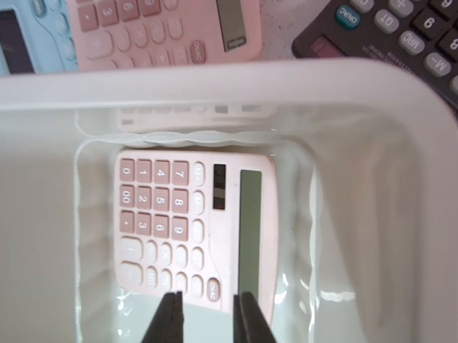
> Can you confirm the jaws are lined up with the pink calculator at (176, 227) to within 3 centimeters?
No
> Give the depth of the pink calculator at (176, 227) relative to the camera. Measure in cm.
I'd say 20.5 centimeters.
